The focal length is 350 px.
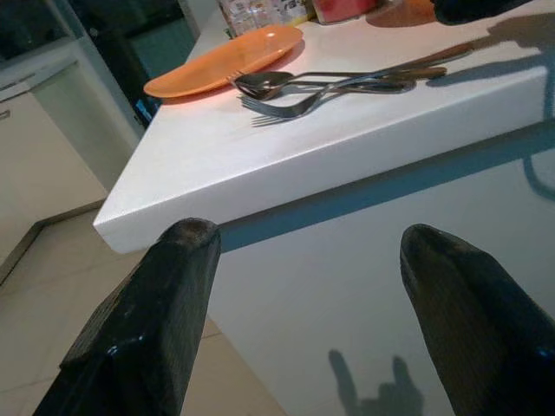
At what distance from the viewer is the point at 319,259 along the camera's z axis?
0.309 meters

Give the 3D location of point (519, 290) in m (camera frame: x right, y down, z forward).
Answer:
(0.046, 0.016, 0.067)

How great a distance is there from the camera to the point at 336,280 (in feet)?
1.075

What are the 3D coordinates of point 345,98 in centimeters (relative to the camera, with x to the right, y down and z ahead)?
(5.2, -8.8, 28.1)

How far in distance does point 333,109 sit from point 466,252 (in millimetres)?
212

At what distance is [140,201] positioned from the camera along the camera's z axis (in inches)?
10.41

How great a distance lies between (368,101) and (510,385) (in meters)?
0.232

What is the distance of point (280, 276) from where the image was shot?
32.0 centimetres

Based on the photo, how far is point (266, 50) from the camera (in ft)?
1.627

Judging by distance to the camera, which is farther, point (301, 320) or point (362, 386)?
point (362, 386)

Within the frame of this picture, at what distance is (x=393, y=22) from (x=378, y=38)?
47mm

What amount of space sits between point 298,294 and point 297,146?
0.156m

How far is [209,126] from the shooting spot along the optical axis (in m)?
0.340

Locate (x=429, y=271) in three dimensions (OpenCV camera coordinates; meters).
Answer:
(0.036, 0.015, 0.085)

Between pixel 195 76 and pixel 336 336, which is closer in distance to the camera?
pixel 336 336

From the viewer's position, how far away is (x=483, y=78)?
23.0cm

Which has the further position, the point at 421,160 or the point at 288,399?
the point at 288,399

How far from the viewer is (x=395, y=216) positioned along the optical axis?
280 millimetres

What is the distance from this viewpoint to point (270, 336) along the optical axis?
381mm

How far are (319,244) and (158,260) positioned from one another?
23.1cm

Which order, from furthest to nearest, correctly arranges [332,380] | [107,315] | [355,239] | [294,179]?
1. [332,380]
2. [355,239]
3. [294,179]
4. [107,315]

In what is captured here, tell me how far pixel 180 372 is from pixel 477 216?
11.05 inches

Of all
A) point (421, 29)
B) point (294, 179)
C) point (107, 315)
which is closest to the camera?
point (107, 315)
